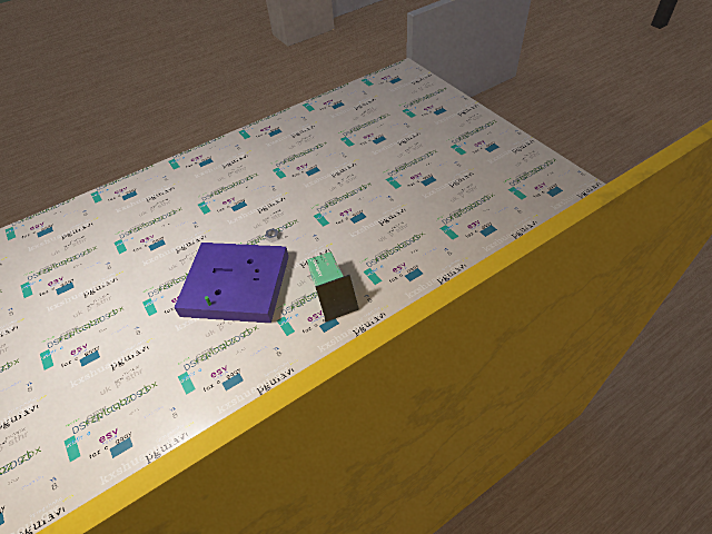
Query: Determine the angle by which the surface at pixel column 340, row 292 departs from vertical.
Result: 28°
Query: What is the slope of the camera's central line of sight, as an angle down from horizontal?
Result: 51°
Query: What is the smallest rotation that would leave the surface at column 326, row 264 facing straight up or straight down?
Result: 0°
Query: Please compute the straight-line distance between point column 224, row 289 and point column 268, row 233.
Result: 0.17 metres
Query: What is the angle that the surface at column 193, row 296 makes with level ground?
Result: 0°
